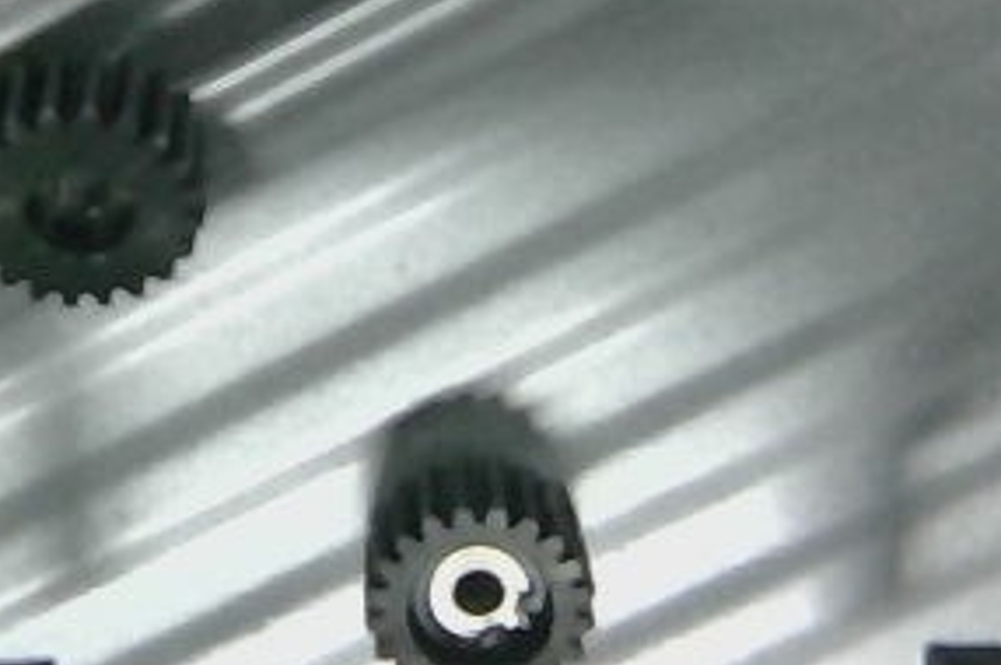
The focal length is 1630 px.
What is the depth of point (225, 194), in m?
0.159
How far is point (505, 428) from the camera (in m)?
0.164
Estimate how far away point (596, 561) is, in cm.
16.6
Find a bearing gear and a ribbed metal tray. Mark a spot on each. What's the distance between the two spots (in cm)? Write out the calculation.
Bearing gear: pixel (82, 190), depth ≈ 14.9 cm
Ribbed metal tray: pixel (873, 61), depth ≈ 15.5 cm
Gap in the image plane ≈ 7.5 cm
Depth gap = 15.5 − 14.9 = 0.6 cm
Straight-line distance = √(gap in the image plane² + depth gap²) = √(7.5² + 0.6²) = 7.5 cm
